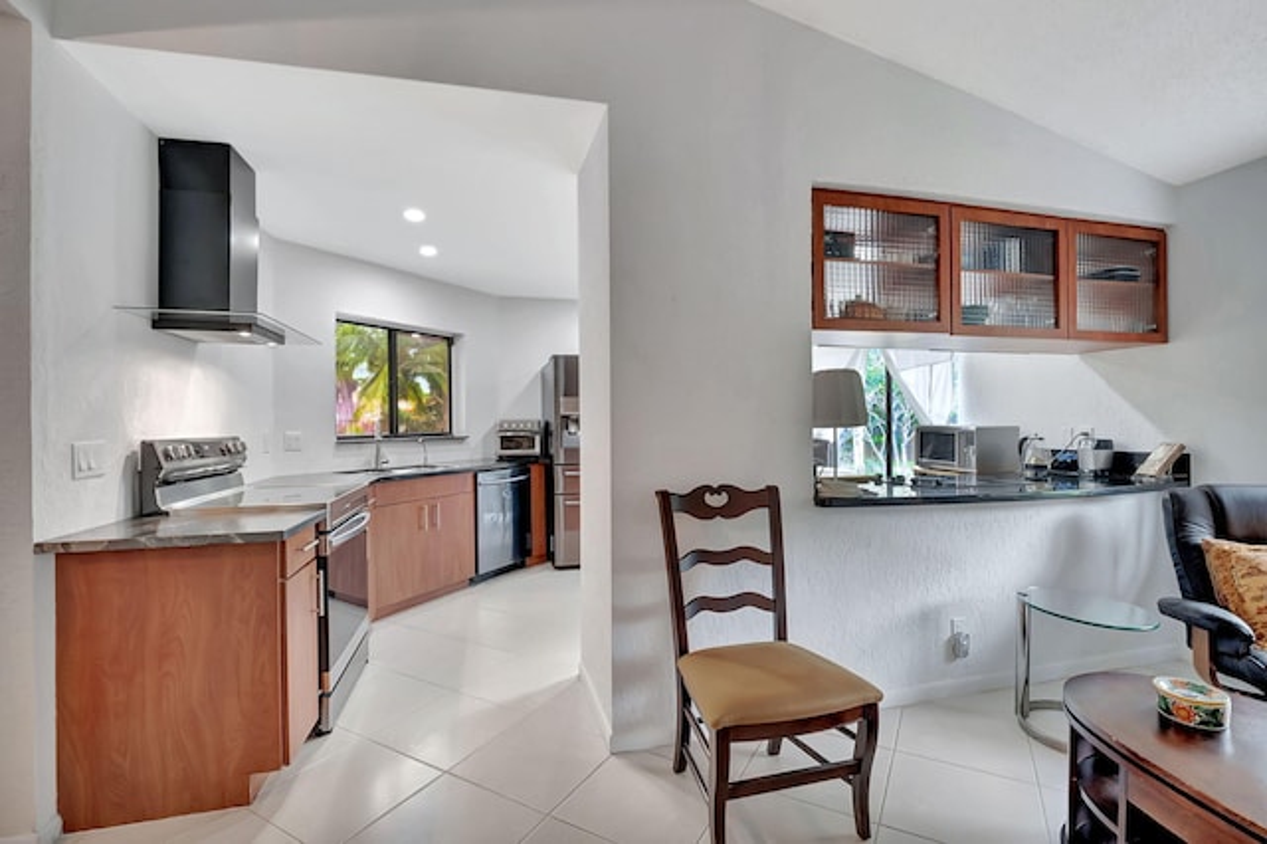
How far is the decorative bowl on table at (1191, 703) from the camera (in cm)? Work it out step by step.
Endpoints: (1157, 697), (1231, 711)
Physical size: about 18.1 cm
Size in the image = sqrt((1231 - 1157)^2 + (711 - 697)^2) = 75 px
Focal length: about 540 px
Depth = focal length * physical size / size in the image = 540 * 18.1 / 75 = 130.3 cm
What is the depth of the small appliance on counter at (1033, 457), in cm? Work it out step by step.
Endpoints: (1035, 434), (1035, 480)
Physical size: about 27.6 cm
Size in the image = 480 - 434 = 46 px
Depth = focal length * physical size / size in the image = 540 * 27.6 / 46 = 324.0 cm
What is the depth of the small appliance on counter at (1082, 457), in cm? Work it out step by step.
Endpoints: (1052, 455), (1113, 455)
Physical size: about 34.3 cm
Size in the image = 1113 - 1052 = 61 px
Depth = focal length * physical size / size in the image = 540 * 34.3 / 61 = 303.6 cm
